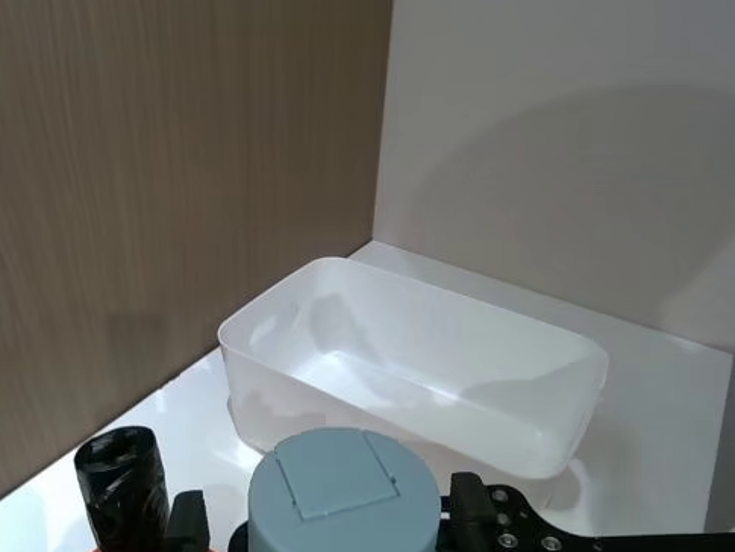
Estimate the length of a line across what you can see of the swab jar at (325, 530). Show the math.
True size: about 5.1 cm
Edges: (248, 537), (439, 520)
Size in the image = sqrt((439 - 248)^2 + (537 - 520)^2) = 192 px
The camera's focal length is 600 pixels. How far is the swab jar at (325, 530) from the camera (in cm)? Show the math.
Depth = focal length * true size / size in the image = 600 * 5.1 / 192 = 15.9 cm
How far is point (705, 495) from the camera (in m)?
0.53
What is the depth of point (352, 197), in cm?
84.1
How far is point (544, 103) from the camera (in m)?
0.71
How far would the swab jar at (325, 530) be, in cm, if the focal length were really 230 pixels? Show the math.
Depth = focal length * true size / size in the image = 230 * 5.1 / 192 = 6.1 cm
